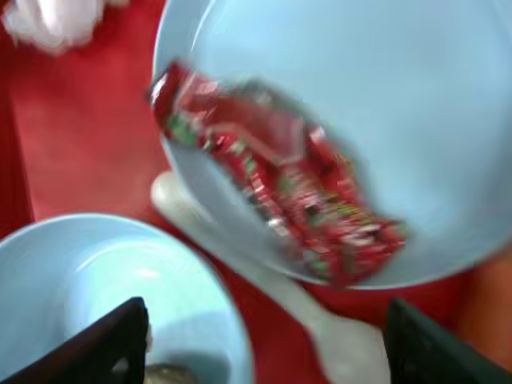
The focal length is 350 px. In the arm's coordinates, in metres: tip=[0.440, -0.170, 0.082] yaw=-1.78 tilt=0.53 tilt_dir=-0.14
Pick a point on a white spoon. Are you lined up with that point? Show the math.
White spoon: pixel (322, 321)
Where the gripper would land: (273, 274)
Gap right in the image: about 0.025 m
Gap up in the image: about -0.026 m
Image right, in the arm's axes = (cos(yaw), sin(yaw)) = (cos(-1.78), sin(-1.78)) = (-0.208, -0.978)
Image up, in the arm's axes = (-sin(yaw), cos(yaw)) = (0.978, -0.208)
Move = gap right * image right + gap up * image up = 0.025 * (-0.208, -0.978) + (-0.026) * (0.978, -0.208) = (-0.031, -0.019) m
New position = tip + move = (0.440, -0.170) + (-0.031, -0.019) = (0.409, -0.189) m
Distance to move = sqrt((-0.031)^2 + (-0.019)^2) = 0.036 m
Lined up (within 0.02 m)? 0.036 >= 0.02, so no
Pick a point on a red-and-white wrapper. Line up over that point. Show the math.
Red-and-white wrapper: pixel (280, 176)
Where the gripper would land: (273, 274)
Gap right in the image: about 0.002 m
Gap up in the image: about 0.047 m
Image right, in the arm's axes = (cos(yaw), sin(yaw)) = (cos(-1.78), sin(-1.78)) = (-0.208, -0.978)
Image up, in the arm's axes = (-sin(yaw), cos(yaw)) = (0.978, -0.208)
Move = gap right * image right + gap up * image up = 0.002 * (-0.208, -0.978) + 0.047 * (0.978, -0.208) = (0.046, -0.012) m
New position = tip + move = (0.440, -0.170) + (0.046, -0.012) = (0.486, -0.182) m
Distance to move = sqrt(0.046^2 + (-0.012)^2) = 0.048 m
Already lined up (within 0.02 m)? 0.048 >= 0.02, so no
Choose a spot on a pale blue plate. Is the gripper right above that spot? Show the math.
Pale blue plate: pixel (429, 97)
Where the gripper would land: (273, 274)
Gap right in the image: about 0.080 m
Gap up in the image: about 0.091 m
Image right, in the arm's axes = (cos(yaw), sin(yaw)) = (cos(-1.78), sin(-1.78)) = (-0.208, -0.978)
Image up, in the arm's axes = (-sin(yaw), cos(yaw)) = (0.978, -0.208)
Move = gap right * image right + gap up * image up = 0.080 * (-0.208, -0.978) + 0.091 * (0.978, -0.208) = (0.072, -0.097) m
New position = tip + move = (0.440, -0.170) + (0.072, -0.097) = (0.512, -0.267) m
Distance to move = sqrt(0.072^2 + (-0.097)^2) = 0.121 m
Lined up (within 0.02 m)? 0.121 >= 0.02, so no
